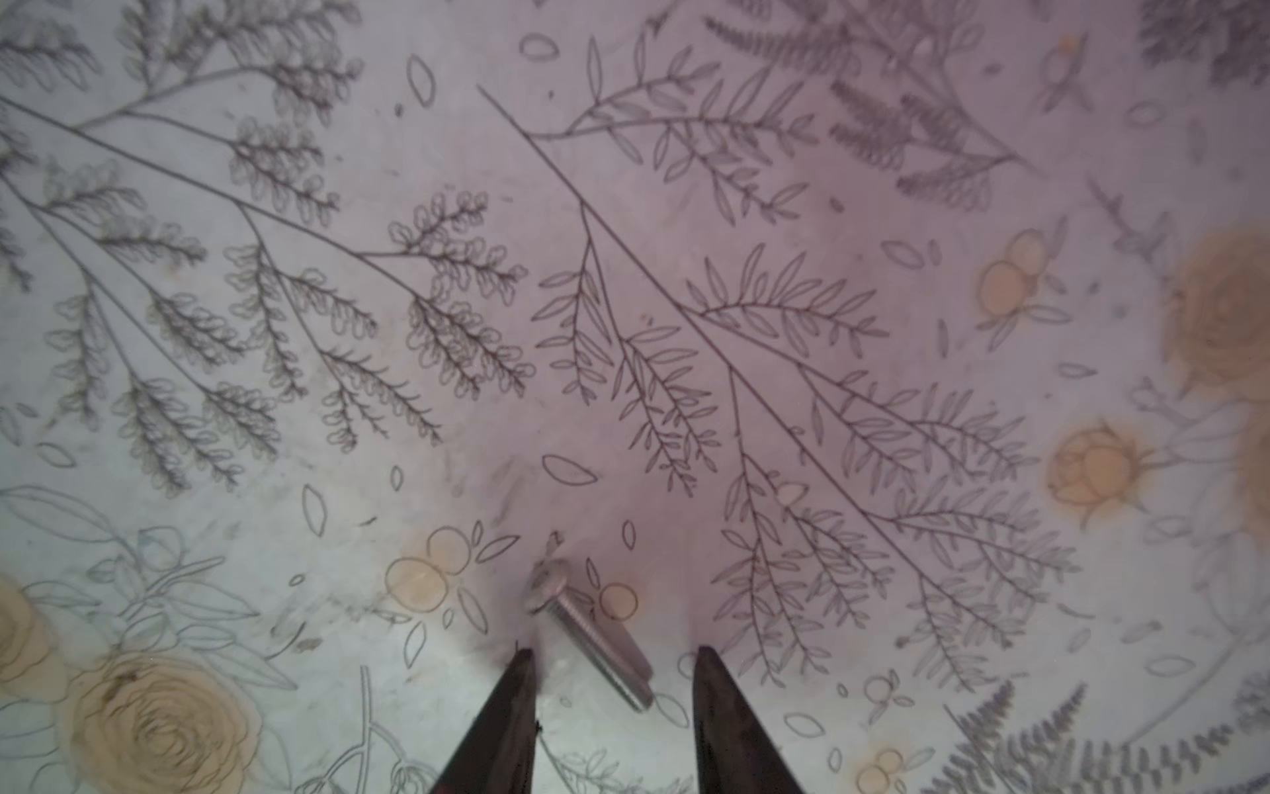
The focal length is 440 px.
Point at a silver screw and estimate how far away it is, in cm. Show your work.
Location: (549, 597)
Endpoints: (535, 569), (615, 689)
Size in the image = sqrt((615 - 535)^2 + (689 - 569)^2) = 144 px
Physical size ≈ 3.2 cm
Distance from the camera = focal length * physical size / size in the image = 440 * 3.2 / 144 = 9.8 cm
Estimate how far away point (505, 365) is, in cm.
8.5
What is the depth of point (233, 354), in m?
0.08
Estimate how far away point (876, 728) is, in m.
0.11
